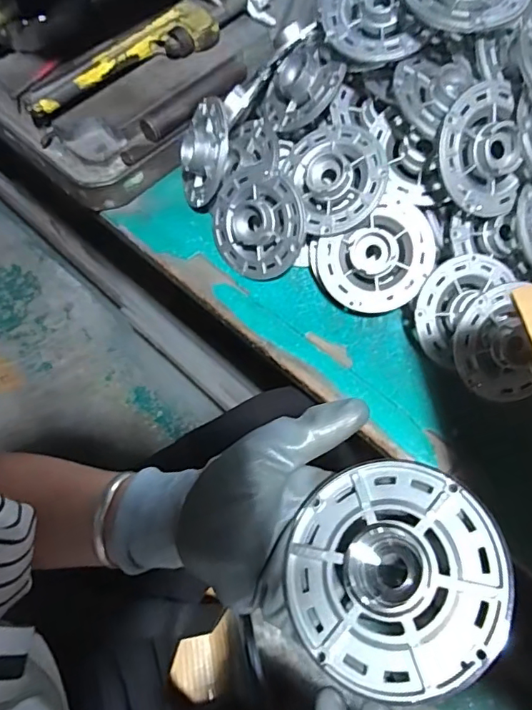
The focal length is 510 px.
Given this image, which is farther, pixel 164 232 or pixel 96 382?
pixel 96 382

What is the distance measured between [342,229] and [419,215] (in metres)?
0.075

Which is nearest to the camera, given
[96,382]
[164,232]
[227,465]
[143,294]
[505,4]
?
[227,465]

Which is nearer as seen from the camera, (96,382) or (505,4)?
(505,4)

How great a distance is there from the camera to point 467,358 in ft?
1.501

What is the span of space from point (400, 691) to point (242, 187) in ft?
1.484

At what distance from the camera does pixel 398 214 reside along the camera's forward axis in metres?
0.483

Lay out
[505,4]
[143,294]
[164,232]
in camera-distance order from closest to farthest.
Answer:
1. [505,4]
2. [164,232]
3. [143,294]

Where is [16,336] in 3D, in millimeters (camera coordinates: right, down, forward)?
(-628, -45, 1343)

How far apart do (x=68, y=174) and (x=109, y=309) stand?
798 millimetres

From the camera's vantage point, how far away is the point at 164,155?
59.2cm

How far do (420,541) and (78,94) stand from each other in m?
0.584

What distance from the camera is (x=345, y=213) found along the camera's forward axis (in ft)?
1.599

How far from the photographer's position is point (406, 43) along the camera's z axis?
465 millimetres

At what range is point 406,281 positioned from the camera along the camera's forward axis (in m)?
0.480

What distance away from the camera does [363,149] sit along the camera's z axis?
493mm

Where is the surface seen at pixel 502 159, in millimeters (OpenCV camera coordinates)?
(212, -174, 441)

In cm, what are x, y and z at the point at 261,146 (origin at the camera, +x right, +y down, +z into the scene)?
(-0.3, -22.2, 55.2)

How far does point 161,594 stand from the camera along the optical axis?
1.562ft

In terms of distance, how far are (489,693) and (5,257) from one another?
5.125ft

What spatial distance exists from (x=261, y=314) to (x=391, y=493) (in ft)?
0.986

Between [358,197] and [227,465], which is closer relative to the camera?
[227,465]

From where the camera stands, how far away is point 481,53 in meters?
0.442
